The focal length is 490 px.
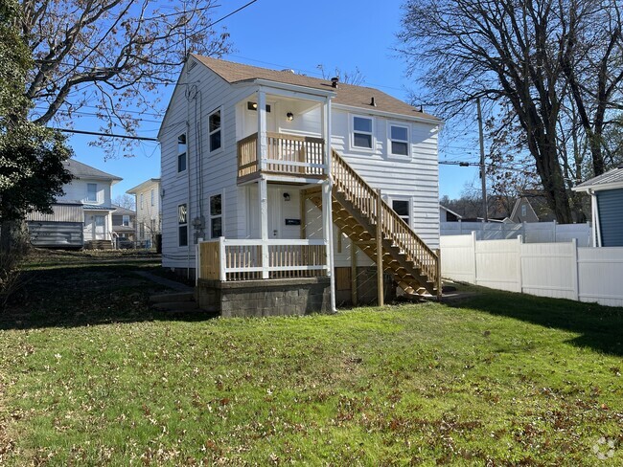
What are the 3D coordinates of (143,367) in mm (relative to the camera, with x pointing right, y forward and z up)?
(-2441, 7156, -1954)

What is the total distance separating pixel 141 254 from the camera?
87.9 feet

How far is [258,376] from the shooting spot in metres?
6.91

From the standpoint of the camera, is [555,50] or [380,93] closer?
[380,93]

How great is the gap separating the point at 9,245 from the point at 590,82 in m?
26.2

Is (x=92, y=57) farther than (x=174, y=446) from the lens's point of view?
Yes

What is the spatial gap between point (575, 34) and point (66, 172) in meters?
22.3

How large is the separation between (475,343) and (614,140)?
767 inches

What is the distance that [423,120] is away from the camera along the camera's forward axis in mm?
17609

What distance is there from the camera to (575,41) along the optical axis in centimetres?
2305

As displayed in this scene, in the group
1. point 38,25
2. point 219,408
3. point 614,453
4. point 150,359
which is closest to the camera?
point 614,453

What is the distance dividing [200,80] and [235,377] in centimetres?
1190

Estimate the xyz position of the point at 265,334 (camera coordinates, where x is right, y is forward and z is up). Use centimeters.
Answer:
(-89, 948, -194)

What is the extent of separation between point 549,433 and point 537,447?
414 mm

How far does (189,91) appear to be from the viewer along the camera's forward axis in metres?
16.9

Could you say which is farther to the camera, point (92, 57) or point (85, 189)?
point (85, 189)

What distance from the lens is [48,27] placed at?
16.6 m

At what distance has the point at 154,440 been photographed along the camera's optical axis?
4781 millimetres

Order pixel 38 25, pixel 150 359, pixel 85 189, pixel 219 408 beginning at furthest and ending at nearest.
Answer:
pixel 85 189, pixel 38 25, pixel 150 359, pixel 219 408

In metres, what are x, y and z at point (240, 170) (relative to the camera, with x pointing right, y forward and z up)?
(-1.92, 13.24, 1.69)

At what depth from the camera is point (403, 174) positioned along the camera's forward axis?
56.0 ft

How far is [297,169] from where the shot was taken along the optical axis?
13.0 metres

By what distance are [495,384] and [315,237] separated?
8540mm
